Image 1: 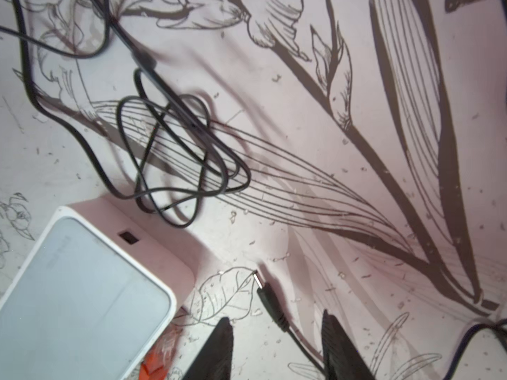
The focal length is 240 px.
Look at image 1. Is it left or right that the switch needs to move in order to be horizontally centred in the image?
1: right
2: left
1
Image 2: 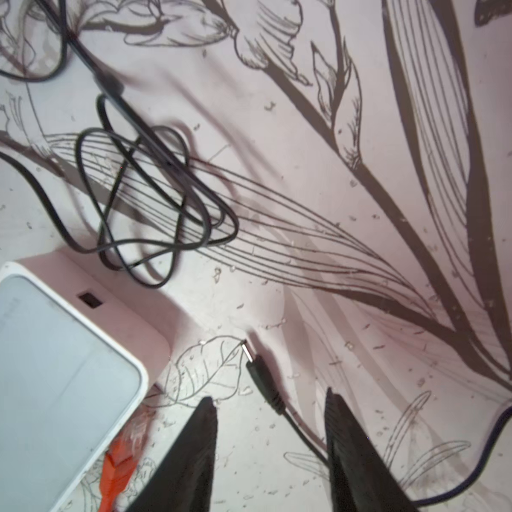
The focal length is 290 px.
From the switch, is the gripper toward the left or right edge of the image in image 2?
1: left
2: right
2
